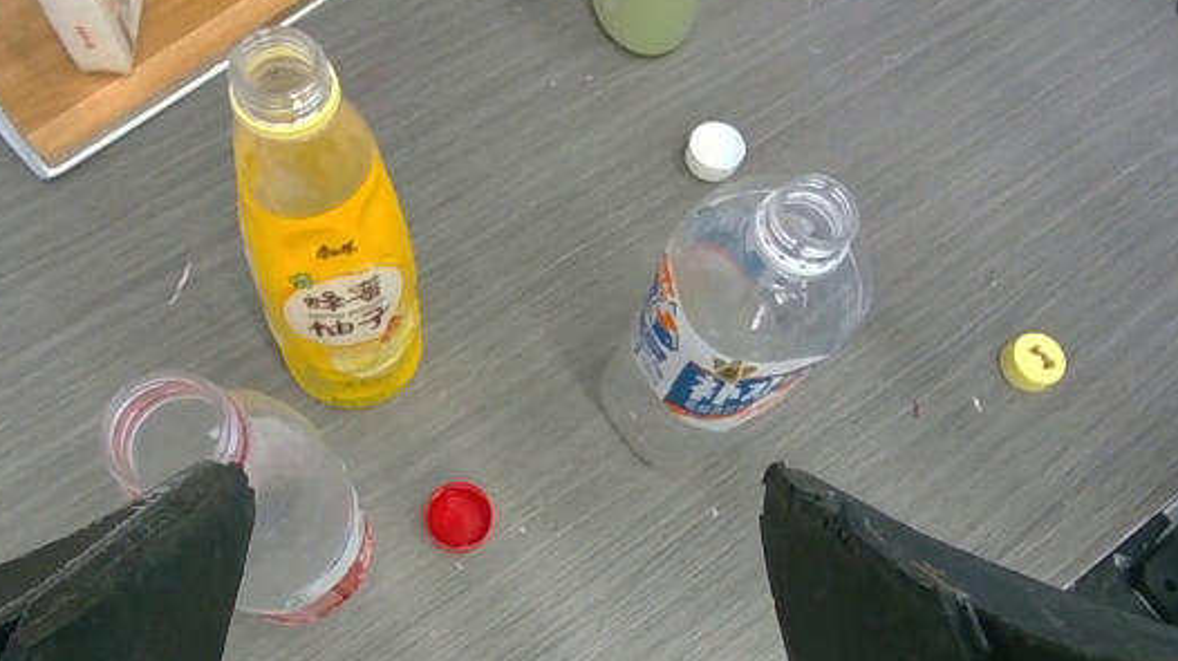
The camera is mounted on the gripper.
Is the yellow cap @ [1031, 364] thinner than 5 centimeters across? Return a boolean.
True
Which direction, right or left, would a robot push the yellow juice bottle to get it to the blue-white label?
Right.
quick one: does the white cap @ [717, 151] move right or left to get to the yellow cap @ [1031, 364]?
Right.
